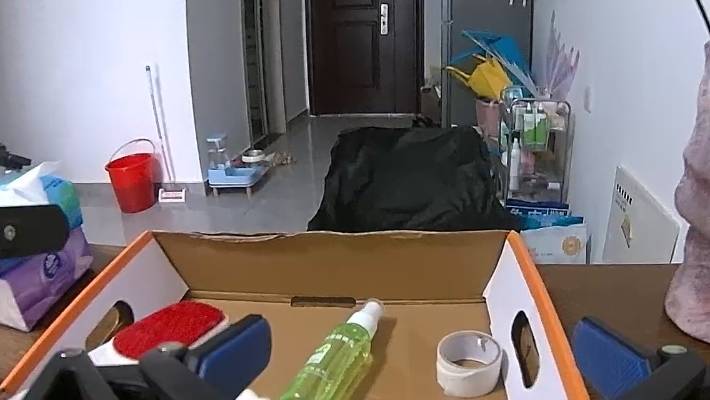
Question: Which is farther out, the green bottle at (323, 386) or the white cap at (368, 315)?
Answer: The white cap is further.

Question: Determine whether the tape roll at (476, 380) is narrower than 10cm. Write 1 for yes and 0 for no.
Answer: 1

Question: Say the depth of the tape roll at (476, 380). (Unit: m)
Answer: 0.286m from the camera.

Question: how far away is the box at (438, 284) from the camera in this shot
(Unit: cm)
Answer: Somewhere near 38.6cm.

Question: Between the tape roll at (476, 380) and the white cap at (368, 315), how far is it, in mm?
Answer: It comes to 96mm.

